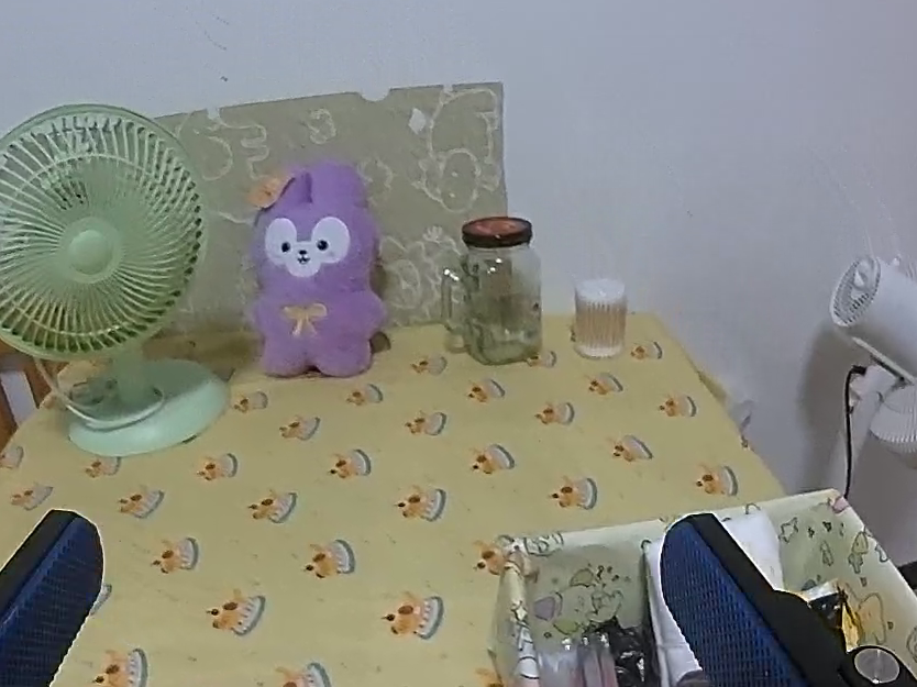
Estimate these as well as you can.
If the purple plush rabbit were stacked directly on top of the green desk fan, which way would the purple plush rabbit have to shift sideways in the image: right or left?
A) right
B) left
B) left
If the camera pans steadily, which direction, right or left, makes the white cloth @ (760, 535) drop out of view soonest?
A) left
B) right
A) left
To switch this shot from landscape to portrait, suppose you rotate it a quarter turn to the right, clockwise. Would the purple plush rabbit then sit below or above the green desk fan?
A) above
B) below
B) below
